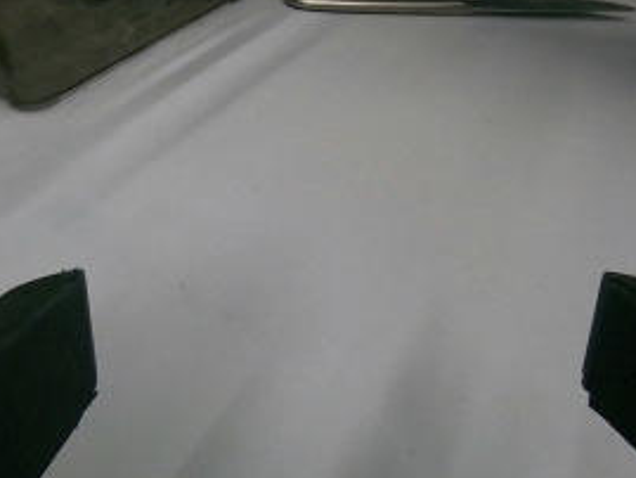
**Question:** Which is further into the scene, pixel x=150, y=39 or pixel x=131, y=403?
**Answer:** Pixel x=150, y=39.

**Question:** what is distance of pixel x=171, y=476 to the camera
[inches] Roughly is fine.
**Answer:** About 5 inches.

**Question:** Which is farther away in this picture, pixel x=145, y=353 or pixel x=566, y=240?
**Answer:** Pixel x=566, y=240.

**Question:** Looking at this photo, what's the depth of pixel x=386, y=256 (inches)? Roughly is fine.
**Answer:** About 7 inches.

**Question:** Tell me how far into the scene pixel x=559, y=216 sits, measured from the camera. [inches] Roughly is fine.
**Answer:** About 8 inches.

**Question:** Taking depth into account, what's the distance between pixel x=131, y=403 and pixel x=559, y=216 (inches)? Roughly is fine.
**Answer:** About 7 inches.

